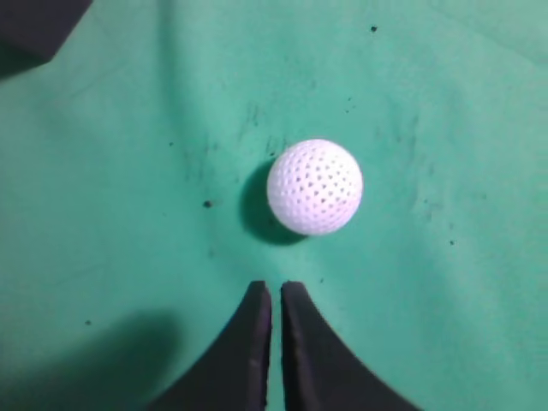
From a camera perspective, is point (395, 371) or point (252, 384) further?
point (395, 371)

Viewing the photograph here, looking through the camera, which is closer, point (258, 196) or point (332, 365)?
point (332, 365)

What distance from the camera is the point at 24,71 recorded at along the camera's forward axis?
201 mm

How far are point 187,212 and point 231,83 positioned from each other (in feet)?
0.214

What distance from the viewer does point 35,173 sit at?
202 mm

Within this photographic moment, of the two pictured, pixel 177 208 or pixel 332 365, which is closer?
pixel 332 365

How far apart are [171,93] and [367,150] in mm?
97

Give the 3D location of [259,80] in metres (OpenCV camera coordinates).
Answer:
(-0.008, -0.052, 0.199)

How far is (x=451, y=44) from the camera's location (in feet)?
0.647

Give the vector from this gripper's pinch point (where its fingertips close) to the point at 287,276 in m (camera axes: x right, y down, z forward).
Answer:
(0.007, 0.017, 0.082)

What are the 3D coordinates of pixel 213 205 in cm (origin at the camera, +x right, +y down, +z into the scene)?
(-3.0, 0.8, 20.1)

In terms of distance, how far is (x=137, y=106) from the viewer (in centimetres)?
20.1

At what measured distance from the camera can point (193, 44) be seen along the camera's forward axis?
0.199 meters

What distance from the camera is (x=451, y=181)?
0.200 meters

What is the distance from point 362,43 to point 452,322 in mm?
139

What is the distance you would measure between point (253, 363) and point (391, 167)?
0.471ft

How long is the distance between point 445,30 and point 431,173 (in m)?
0.067

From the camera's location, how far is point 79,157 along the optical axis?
20.2 centimetres

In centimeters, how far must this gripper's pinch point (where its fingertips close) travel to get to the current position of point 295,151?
6.8

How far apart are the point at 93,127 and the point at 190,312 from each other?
0.100 m

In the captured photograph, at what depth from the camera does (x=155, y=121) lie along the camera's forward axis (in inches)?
7.90

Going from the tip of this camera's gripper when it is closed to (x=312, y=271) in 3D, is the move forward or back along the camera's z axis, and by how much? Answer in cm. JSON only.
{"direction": "forward", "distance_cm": 8.1}

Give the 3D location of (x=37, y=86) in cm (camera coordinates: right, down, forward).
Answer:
(-11.3, -4.9, 20.1)

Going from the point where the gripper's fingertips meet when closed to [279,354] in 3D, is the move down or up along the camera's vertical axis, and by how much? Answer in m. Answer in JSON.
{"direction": "down", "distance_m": 0.054}

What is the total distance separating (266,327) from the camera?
9.2 cm
